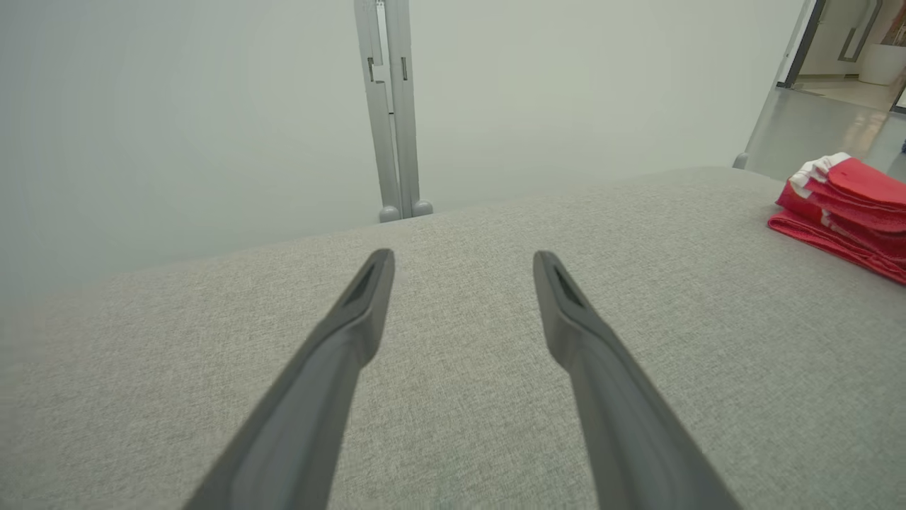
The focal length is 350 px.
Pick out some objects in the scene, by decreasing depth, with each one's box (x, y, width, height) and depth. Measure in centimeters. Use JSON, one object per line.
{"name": "white partition panel", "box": [411, 0, 391, 211], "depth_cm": 65.7}
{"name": "white partition panel", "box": [0, 0, 382, 300], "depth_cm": 48.9}

